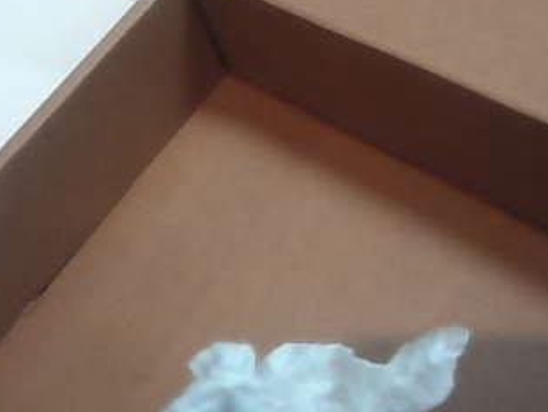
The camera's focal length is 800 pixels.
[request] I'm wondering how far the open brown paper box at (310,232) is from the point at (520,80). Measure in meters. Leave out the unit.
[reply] 0.095
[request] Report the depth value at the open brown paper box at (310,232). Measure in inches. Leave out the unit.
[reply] 11.2
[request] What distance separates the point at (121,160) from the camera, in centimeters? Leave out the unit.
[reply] 29.9
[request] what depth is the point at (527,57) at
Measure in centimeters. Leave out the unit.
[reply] 22.6
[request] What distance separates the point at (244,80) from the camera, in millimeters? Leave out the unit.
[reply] 320
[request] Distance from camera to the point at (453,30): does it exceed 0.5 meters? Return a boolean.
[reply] false
